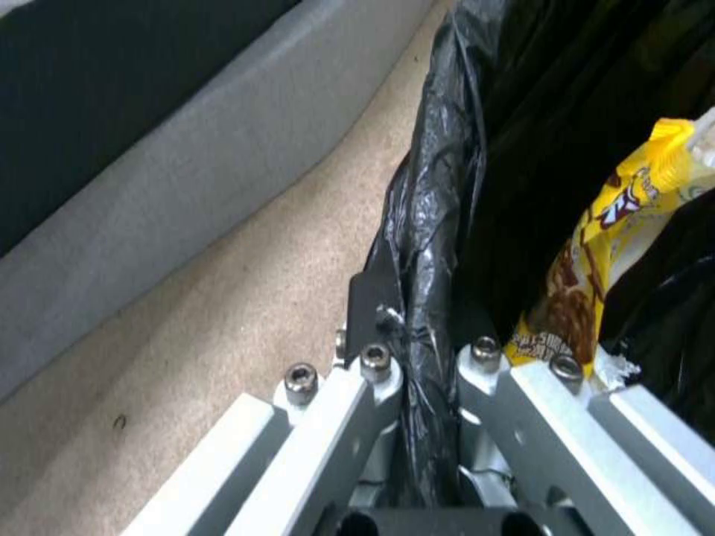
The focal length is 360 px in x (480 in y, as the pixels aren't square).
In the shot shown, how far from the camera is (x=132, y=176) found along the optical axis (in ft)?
1.373

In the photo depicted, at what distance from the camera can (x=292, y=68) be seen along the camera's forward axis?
483mm

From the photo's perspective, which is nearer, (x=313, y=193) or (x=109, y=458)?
(x=109, y=458)

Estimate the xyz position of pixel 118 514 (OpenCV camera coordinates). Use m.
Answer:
(-0.267, 0.203, 0.401)

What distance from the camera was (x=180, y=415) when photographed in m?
0.441

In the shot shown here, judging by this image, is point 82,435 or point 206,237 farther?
point 206,237

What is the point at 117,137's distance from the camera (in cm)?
37.2

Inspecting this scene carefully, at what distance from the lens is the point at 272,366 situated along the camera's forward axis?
453mm

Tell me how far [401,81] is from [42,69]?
0.540 m

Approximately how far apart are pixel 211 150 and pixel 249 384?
9.03 inches

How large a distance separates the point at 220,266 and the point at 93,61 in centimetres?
25.5

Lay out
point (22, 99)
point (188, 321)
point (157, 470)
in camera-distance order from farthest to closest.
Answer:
point (188, 321) > point (157, 470) > point (22, 99)

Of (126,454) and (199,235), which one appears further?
(199,235)

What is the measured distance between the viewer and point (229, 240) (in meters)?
0.557

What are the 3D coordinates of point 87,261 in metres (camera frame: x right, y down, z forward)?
(-0.335, -0.010, 0.445)

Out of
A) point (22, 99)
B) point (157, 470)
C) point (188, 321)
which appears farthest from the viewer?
point (188, 321)

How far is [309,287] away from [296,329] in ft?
0.164

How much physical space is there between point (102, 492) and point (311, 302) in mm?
292

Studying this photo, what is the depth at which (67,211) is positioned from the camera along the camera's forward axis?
39.7 centimetres

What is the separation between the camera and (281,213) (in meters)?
0.570

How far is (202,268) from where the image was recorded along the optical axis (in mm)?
540

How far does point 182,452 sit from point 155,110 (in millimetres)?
292

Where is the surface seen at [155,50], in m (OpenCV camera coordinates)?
(-0.208, -0.171, 0.369)
